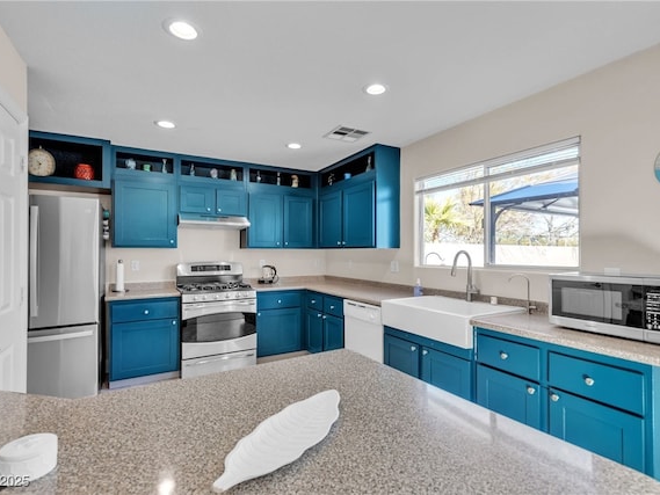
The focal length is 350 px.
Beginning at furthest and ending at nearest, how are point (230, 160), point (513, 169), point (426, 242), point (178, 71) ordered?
point (230, 160)
point (426, 242)
point (513, 169)
point (178, 71)

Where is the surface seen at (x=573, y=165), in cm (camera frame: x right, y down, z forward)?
(156, -53, 220)

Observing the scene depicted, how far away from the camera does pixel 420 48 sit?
1.78 metres

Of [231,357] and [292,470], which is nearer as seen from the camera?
[292,470]

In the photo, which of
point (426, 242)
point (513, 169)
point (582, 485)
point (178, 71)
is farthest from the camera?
point (426, 242)

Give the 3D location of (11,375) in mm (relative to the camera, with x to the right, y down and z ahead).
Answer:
(-1623, 649, 1801)

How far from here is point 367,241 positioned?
3.49 metres

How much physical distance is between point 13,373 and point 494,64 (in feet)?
10.0

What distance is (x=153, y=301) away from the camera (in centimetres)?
340

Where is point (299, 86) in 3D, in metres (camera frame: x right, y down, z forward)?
(-0.19, -1.02, 2.21)

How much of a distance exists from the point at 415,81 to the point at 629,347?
1.77 metres

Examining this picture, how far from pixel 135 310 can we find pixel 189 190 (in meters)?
1.36

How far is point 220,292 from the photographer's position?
3633 mm

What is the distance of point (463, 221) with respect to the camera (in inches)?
118

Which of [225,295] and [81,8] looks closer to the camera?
[81,8]

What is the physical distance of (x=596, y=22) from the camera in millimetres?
1594

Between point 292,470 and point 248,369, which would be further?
point 248,369

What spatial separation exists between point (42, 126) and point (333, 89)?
250cm

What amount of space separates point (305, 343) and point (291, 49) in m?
3.19

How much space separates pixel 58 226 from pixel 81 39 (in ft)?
5.18

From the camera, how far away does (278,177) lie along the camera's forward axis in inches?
177

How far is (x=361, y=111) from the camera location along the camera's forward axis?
2.62 metres

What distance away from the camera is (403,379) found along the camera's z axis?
47.0 inches
